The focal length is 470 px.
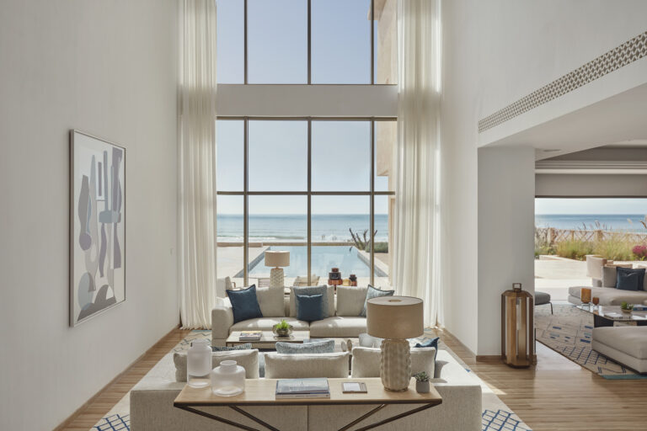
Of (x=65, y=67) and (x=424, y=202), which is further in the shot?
(x=424, y=202)

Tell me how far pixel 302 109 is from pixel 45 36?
4934 mm

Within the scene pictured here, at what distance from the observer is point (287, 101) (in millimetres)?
8586

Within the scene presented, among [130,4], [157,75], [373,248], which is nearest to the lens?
[130,4]

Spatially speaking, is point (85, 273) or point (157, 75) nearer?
point (85, 273)

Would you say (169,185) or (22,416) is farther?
(169,185)

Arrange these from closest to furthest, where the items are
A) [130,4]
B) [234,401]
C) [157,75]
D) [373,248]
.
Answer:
[234,401]
[130,4]
[157,75]
[373,248]

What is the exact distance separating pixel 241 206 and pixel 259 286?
60.9 inches

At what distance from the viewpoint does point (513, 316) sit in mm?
6199

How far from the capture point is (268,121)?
28.6 feet

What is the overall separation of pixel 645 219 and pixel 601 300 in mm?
5583

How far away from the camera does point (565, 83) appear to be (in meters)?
4.16

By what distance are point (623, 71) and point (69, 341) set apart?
5223 millimetres

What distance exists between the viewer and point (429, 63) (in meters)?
8.35

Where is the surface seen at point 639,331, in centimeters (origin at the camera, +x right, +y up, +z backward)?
(418, -153, -618)

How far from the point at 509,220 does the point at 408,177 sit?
2.26 meters

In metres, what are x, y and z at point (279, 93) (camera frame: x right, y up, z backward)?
(-0.81, 2.25, -8.57)

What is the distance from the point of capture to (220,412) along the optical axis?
3.59 m

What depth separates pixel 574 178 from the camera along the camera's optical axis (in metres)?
11.3

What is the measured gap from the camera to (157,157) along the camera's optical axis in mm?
7211

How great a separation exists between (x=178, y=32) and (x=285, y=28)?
1963 millimetres

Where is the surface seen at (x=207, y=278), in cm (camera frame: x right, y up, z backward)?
(-207, -112, -835)

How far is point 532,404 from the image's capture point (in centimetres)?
500
